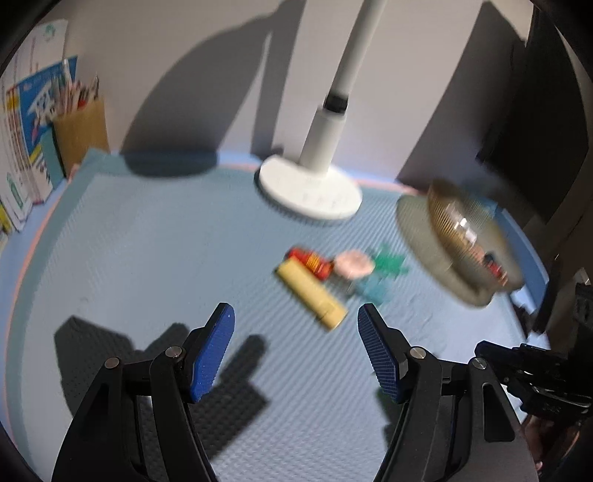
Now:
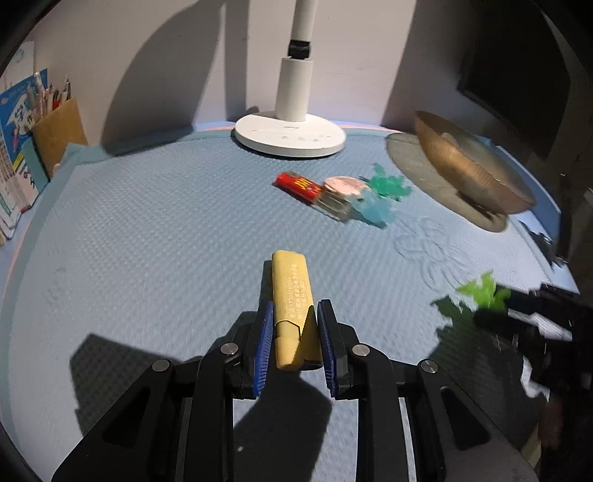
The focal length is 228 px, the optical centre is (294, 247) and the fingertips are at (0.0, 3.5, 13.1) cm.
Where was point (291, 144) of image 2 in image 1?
[310, 204]
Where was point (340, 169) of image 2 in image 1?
[351, 239]
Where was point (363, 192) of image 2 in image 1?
[367, 273]
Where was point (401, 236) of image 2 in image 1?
[391, 315]
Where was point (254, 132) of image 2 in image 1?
[277, 182]
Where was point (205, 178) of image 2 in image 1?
[223, 225]
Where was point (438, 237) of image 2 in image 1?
[423, 315]
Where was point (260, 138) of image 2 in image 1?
[282, 190]
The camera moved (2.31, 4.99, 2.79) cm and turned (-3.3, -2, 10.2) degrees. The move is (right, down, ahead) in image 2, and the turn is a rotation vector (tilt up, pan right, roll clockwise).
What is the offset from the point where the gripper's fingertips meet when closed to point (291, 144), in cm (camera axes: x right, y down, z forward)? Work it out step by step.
Same point in image 1: (310, 204)
Lens distortion: too large to triangulate
Estimated depth ≈ 24.7 cm
Right of the camera ≈ -0.4 cm
Down from the camera ≈ -12.0 cm
From the fingertips = (right, down, depth) − fingertips = (-0.4, -12.0, 24.7) − (0.0, 3.5, 13.1) = (-0.4, -15.5, 11.6) cm
Between the fingers? no
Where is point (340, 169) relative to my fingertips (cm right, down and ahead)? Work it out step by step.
Same point in image 1: (351, 239)
Lens distortion: too large to triangulate
Estimated depth ≈ 25.5 cm
Right of the camera ≈ 5.5 cm
Down from the camera ≈ -9.3 cm
From the fingertips = (right, down, depth) − fingertips = (5.5, -9.3, 25.5) − (0.0, 3.5, 13.1) = (5.5, -12.8, 12.4) cm
Between the fingers? no
